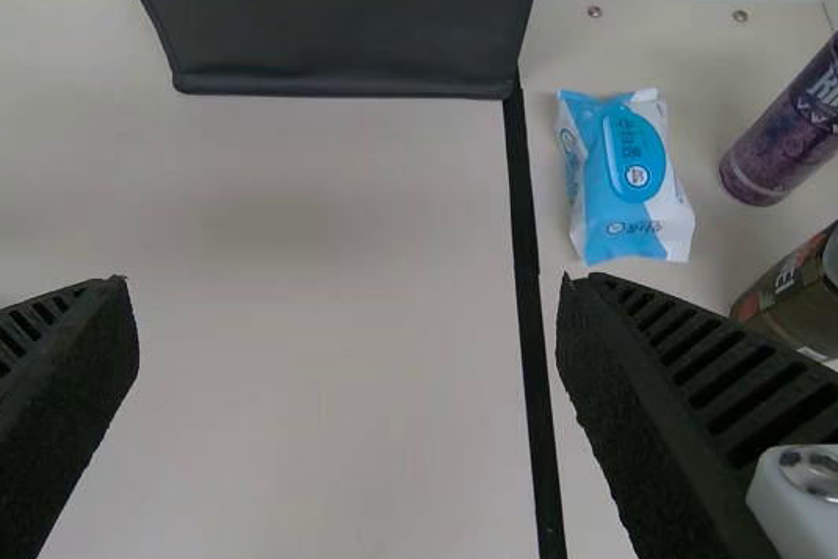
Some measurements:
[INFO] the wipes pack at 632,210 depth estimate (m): 0.440
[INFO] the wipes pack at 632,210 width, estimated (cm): 7.5
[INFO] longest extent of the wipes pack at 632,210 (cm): 12.6
